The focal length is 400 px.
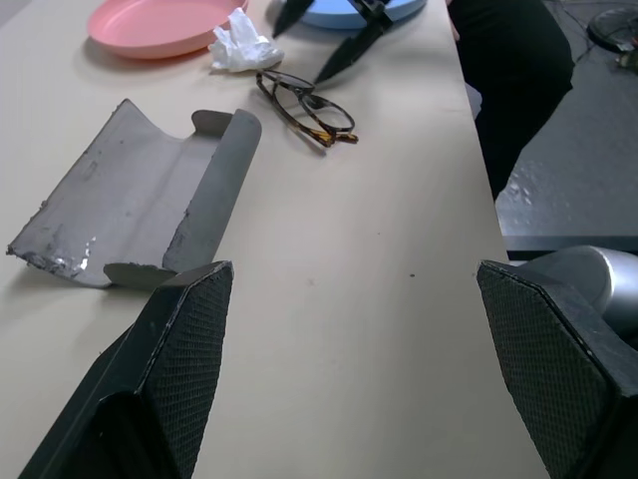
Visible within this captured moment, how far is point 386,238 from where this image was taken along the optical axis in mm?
252

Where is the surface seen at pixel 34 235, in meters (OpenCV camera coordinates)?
(-0.172, -0.003, 0.237)

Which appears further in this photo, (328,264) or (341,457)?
(328,264)

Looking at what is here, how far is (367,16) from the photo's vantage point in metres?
0.356

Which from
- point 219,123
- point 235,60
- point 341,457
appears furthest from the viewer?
point 235,60

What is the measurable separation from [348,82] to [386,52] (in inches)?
2.50

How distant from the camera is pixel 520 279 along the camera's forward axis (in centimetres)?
8.1

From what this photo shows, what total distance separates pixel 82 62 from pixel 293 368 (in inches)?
17.84

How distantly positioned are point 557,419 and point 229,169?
0.247 metres

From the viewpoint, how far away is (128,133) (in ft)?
0.998

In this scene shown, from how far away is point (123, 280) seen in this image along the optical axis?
237mm

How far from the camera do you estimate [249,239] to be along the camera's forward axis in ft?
0.861

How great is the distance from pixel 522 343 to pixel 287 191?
22.3 centimetres

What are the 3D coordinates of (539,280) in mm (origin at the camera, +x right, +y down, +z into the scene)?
(44, 8, 79)

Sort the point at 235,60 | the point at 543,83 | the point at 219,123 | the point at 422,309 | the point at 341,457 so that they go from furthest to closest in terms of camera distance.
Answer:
the point at 543,83 → the point at 235,60 → the point at 219,123 → the point at 422,309 → the point at 341,457

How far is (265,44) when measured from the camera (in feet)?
1.257

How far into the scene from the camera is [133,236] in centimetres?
26.2

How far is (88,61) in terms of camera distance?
454mm

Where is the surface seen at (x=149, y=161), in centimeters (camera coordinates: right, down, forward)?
(-13.5, -6.2, 31.2)

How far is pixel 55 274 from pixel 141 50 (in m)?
0.274

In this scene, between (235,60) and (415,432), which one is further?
(235,60)

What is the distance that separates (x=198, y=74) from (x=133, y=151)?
145mm

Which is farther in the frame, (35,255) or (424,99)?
(424,99)
